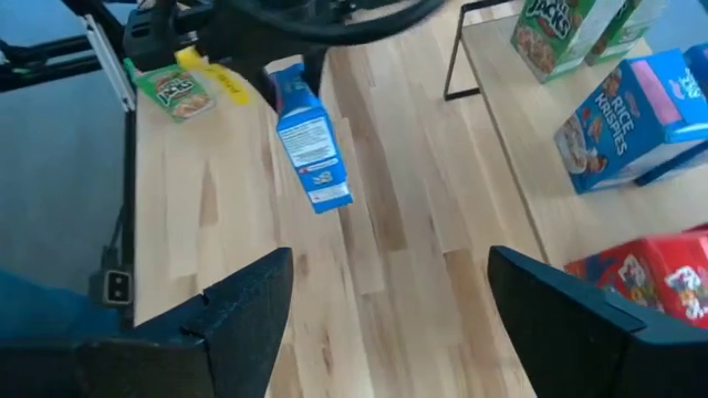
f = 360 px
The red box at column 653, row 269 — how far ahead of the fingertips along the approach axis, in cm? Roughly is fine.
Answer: Approx. 10 centimetres.
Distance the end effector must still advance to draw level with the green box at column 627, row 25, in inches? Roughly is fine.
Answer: Approx. 12 inches.
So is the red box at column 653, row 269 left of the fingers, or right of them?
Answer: Right.
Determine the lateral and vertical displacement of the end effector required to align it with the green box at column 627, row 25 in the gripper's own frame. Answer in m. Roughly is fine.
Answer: 0.25 metres to the right, 0.09 metres up.
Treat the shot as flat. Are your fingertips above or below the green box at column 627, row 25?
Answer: Below.
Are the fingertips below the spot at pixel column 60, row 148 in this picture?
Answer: Yes.
